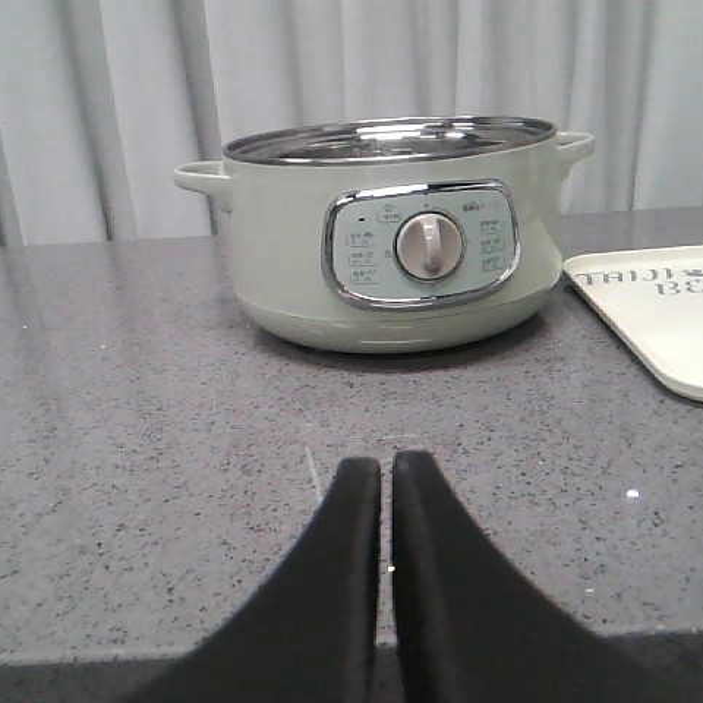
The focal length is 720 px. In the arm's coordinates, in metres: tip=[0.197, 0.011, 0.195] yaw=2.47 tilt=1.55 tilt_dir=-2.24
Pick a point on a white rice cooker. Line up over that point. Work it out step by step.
White rice cooker: pixel (388, 235)
Where the gripper would land: below the image
Error right in the image ~ 0.008 m
Error up in the image ~ 0.309 m
Image right, in the arm's axes = (cos(yaw), sin(yaw)) = (cos(2.47), sin(2.47)) = (-0.783, 0.622)
Image up, in the arm's axes = (-sin(yaw), cos(yaw)) = (-0.622, -0.783)
Move = error right * image right + error up * image up = 0.008 * (-0.783, 0.622) + 0.309 * (-0.622, -0.783) = (-0.198, -0.237) m
Goal = tip + move = (0.197, 0.011) + (-0.198, -0.237) = (-0.001, -0.226) m
Distance to move = sqrt((-0.198)**2 + (-0.237)**2) = 0.309 m
Lined up already (within 0.02 m)? 0.309 >= 0.02, so no
